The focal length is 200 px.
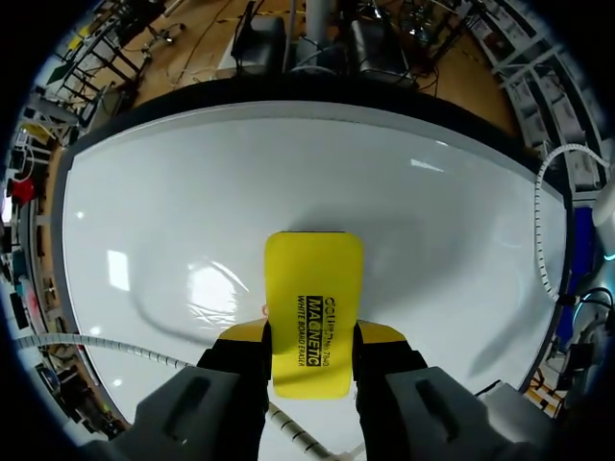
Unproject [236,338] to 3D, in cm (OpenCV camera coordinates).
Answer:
(-3.4, 4.7, 7.8)

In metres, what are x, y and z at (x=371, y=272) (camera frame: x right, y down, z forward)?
(0.041, 0.026, 0.134)

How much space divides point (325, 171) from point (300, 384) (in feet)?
0.44

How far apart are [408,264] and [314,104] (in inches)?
5.42

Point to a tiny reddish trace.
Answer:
[263, 309]

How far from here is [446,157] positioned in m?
0.13

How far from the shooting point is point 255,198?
0.432 feet

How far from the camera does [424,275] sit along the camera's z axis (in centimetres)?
13.5

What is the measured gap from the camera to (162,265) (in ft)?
0.44

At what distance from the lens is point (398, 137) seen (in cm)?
13.0

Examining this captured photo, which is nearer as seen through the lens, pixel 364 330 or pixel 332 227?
pixel 364 330

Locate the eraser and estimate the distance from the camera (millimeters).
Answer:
(313, 307), 92 millimeters

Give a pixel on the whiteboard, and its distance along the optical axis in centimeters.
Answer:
[172, 191], 13.1 centimeters

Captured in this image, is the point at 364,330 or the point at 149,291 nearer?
the point at 364,330

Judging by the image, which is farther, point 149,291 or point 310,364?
point 149,291

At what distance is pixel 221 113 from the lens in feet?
0.42

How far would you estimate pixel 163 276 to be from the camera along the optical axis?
133 mm

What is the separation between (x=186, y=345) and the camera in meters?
0.14

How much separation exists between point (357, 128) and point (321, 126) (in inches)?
1.05

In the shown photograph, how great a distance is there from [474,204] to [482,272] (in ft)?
0.21
